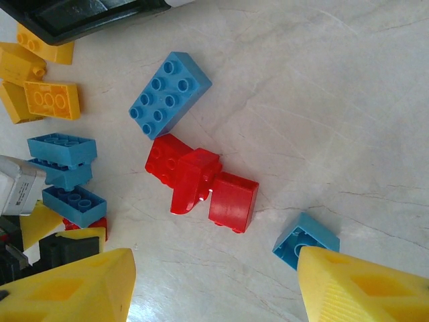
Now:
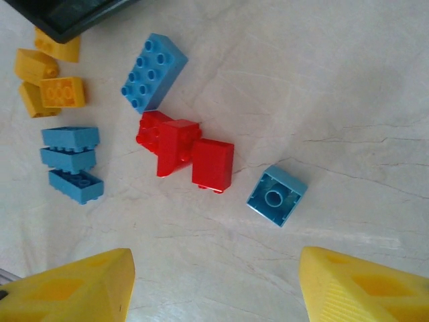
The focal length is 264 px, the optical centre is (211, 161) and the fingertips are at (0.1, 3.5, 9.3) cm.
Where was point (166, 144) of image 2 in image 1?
[184, 181]
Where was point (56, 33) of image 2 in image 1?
[48, 35]
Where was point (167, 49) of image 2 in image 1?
[190, 72]
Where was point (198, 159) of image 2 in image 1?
[218, 197]
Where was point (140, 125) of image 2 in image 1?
[150, 152]
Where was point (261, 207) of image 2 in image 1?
[288, 258]
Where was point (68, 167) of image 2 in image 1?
[62, 184]
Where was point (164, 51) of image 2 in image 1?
[187, 77]
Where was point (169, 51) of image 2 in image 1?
[192, 75]
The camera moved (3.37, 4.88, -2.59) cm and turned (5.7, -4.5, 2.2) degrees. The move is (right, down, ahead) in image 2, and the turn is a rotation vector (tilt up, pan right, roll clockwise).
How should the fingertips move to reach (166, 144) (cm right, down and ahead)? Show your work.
Match in image 1: (184, 181)
Lens distortion: small
Corrected for the turn = (184, 181) rotated by (-5.7, 4.5, -2.2) degrees = (206, 208)
Shift in y = 208 − 144 = 64 px
Pixels from centre = 208 − 161 = 47 px
Depth = (focal length × move down − pixels from centre × move ahead) / shift = (264 × 4.88 − 47 × (-2.59)) / 64 = (1288.32 − (-121.73)) / 64 = 1410.05 / 64 = 22.0 cm
Right of the camera = (x − centre x) × depth / focal length = (166 − 211) × 22.0 / 264 = -3.8 cm
Down from the camera = (y − centre y) × depth / focal length = (144 − 161) × 22.0 / 264 = -1.4 cm
Offset = (right, down, depth) − fingertips = (-3.8, -1.4, 22.0) − (0.1, 3.5, 9.3) = (-3.9, -4.9, 12.7) cm
Between the fingers? no
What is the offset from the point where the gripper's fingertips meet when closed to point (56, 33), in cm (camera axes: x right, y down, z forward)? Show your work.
Match in image 1: (48, 35)
Lens distortion: small
Corrected for the turn = (48, 35) rotated by (-5.7, 4.5, -2.2) degrees = (77, 76)
Shift in y = 76 − 33 = 43 px
Pixels from centre = 76 − 161 = -85 px
Depth = (focal length × move down − pixels from centre × move ahead) / shift = (264 × 4.88 − (-85) × (-2.59)) / 43 = (1288.32 − 220.15) / 43 = 1068.17 / 43 = 24.8 cm
Right of the camera ≈ -14.7 cm
Down from the camera ≈ -12.2 cm
Offset = (right, down, depth) − fingertips = (-14.7, -12.2, 24.8) − (0.1, 3.5, 9.3) = (-14.8, -15.7, 15.5) cm
Between the fingers? no
